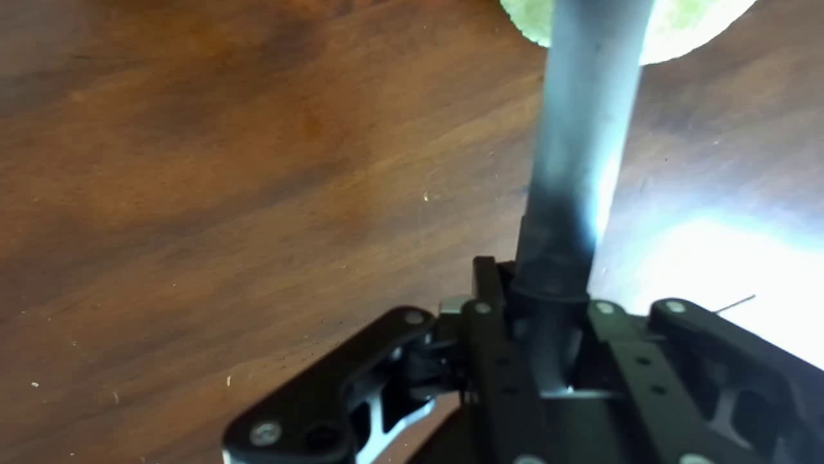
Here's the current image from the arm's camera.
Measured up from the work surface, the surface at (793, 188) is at 0.000 meters.
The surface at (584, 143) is 0.156 meters above the work surface.
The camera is 0.257 meters above the work surface.
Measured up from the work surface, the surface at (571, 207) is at 0.155 meters.
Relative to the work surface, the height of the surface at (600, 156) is 0.157 meters.
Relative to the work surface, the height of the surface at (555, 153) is 0.151 meters.
